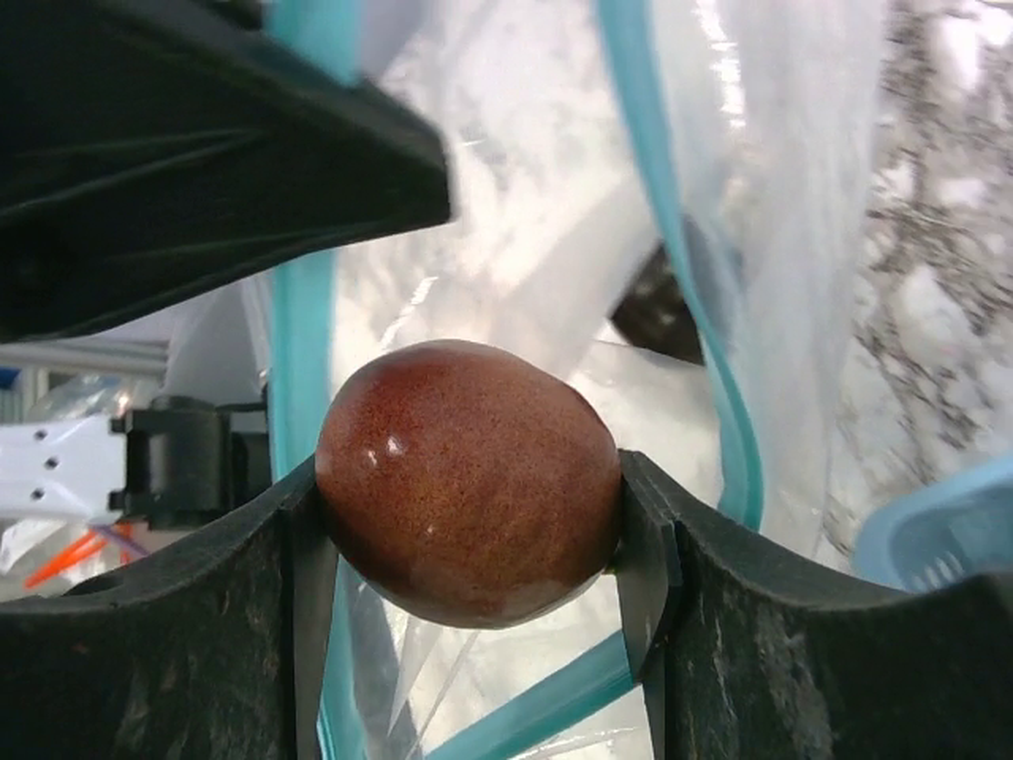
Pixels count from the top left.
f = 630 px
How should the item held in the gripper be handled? Hold it gently but firmly so it is not bruised or dropped.
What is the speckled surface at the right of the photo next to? The clear bag with teal edges
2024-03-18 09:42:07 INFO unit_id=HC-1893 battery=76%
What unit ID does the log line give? HC-1893
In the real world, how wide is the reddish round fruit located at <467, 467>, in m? That'd be about 0.056 metres.
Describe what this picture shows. A dark gripper holds a smooth reddish-brown round object over an open clear plastic bag with teal edging, with a speckled surface to the right.
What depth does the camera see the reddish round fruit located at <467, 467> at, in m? It's about 0.105 metres away.
